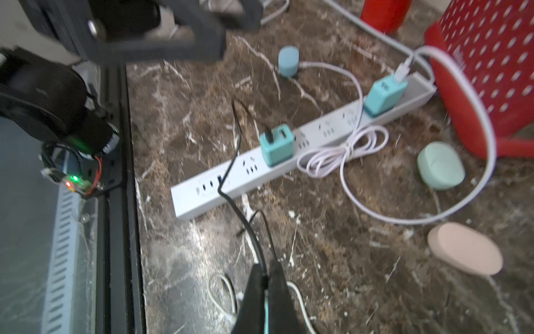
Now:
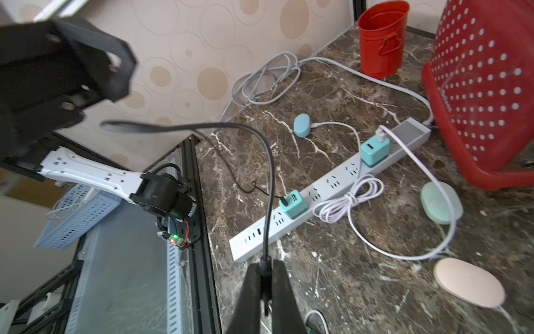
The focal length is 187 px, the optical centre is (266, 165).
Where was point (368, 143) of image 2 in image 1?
[383, 82]
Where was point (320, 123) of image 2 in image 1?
[310, 64]
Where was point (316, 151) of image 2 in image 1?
[302, 95]
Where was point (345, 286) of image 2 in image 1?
[328, 253]
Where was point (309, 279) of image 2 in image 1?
[283, 244]
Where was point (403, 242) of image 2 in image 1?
[396, 206]
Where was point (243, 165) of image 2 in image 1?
[201, 97]
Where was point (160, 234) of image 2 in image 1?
[47, 173]
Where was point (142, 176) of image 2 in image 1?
[4, 51]
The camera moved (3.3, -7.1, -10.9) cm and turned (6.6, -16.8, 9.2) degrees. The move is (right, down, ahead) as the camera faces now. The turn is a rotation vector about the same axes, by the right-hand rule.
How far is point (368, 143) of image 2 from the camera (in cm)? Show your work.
In image 1: (383, 82)
Lens distortion: small
With the camera's turn undone = (383, 82) rotated by (-6.6, 16.8, -9.2) degrees = (450, 63)
Shift in x = 450 - 368 = 82 px
Pixels from centre = 450 - 266 = 184 px
Depth = (focal length × move right - pixels from centre × move ahead) / shift = (187 × 3.3 - 184 × (-10.9)) / 82 = (617.1 - (-2005.6)) / 82 = 2622.7 / 82 = 32.0 cm
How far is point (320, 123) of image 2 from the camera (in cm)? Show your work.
In image 1: (310, 64)
Lens distortion: small, but non-square pixels can throw off triangulation
Estimated depth ≈ 47.0 cm
